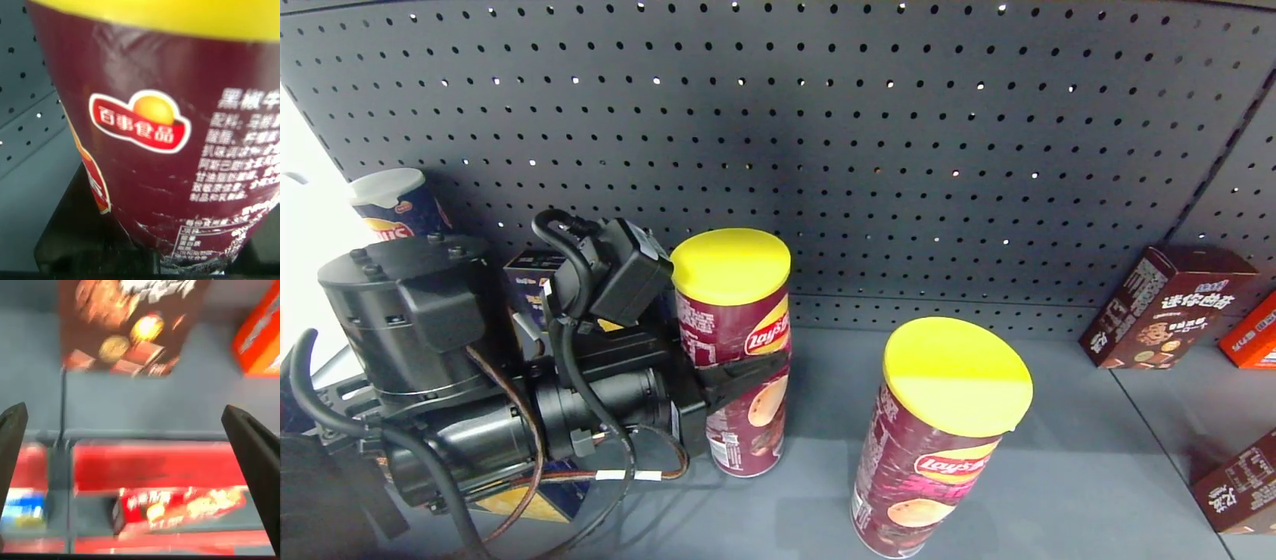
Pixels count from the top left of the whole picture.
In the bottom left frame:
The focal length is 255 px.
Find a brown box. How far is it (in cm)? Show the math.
Location: (128, 323)
Endpoints: (61, 328), (190, 328)
Size in the image = 190 − 61 = 129 px
True size ≈ 9.1 cm
Depth = focal length × true size / size in the image = 255 × 9.1 / 129 = 18.0 cm
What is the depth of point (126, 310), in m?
0.167
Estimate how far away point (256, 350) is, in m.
0.219
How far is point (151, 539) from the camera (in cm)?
49.4
